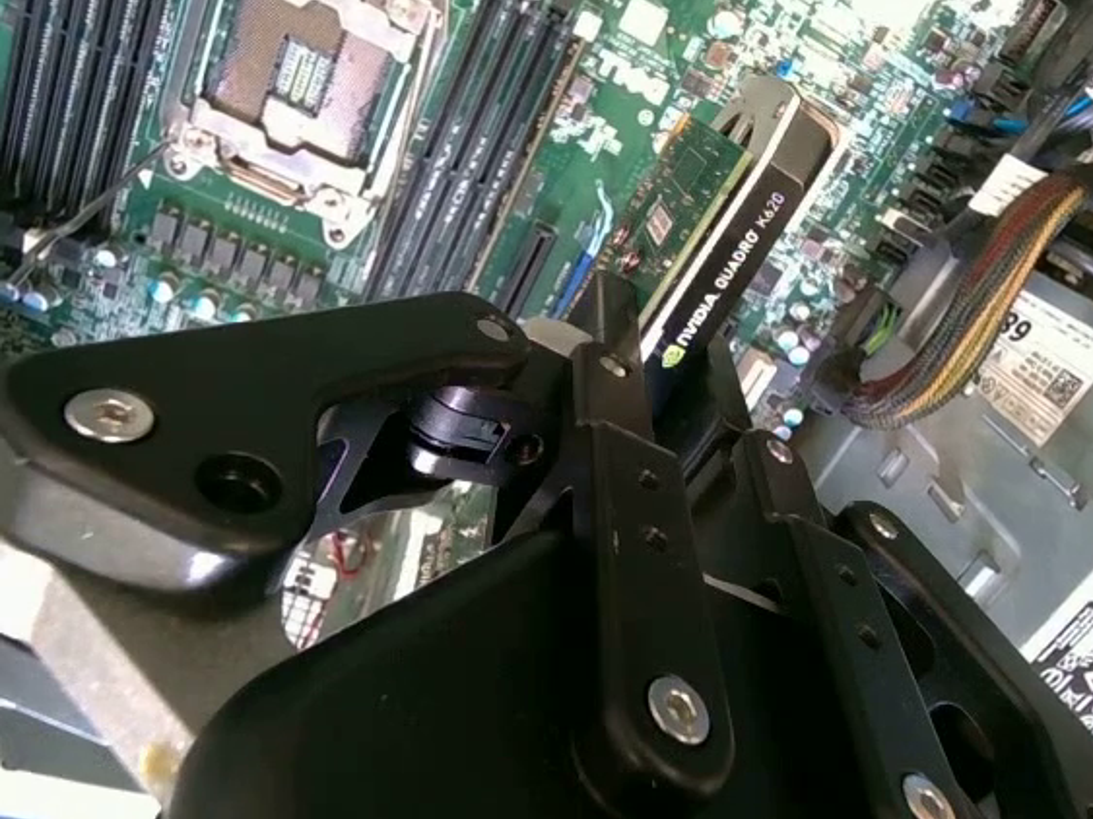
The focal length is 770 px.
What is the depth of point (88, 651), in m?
0.06
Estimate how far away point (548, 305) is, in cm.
30.0
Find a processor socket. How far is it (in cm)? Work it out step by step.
Pixel: (313, 53)
Opposite edges: (182, 38), (416, 117)
Span in pixels = sqrt((416 - 182)^2 + (117 - 38)^2) = 247 px
Real span: about 7.7 cm
Depth = focal length * real span / span in pixels = 770 * 7.7 / 247 = 24.0 cm
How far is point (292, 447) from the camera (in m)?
0.07
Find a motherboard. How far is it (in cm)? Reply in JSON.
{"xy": [282, 107], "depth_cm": 25.7}
